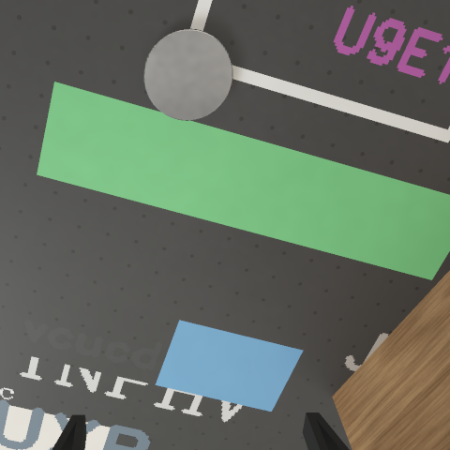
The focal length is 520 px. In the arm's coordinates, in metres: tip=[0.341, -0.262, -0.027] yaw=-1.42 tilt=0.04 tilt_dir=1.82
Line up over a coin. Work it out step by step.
Coin: at (187, 74)
Spot straight below the gripper: (187, 284)
Gap right in the picture ≈ -0.002 m
Gap up in the picture ≈ 0.060 m
Picture right, in the arm's axes = (cos(yaw), sin(yaw)) = (cos(-1.42), sin(-1.42)) = (0.150, -0.989)
Picture up, in the arm's axes = (-sin(yaw), cos(yaw)) = (0.989, 0.150)
Move = gap right × picture right + gap up × picture up = -0.002 × (0.150, -0.989) + 0.060 × (0.989, 0.150) = (0.059, 0.011) m
Goal = tip + move = (0.341, -0.262) + (0.059, 0.011) = (0.400, -0.251) m
Length of the move = √(0.059² + 0.011²) = 0.060 m
Lined up before the move (within 0.02 m)? 0.060 ≥ 0.02, so no
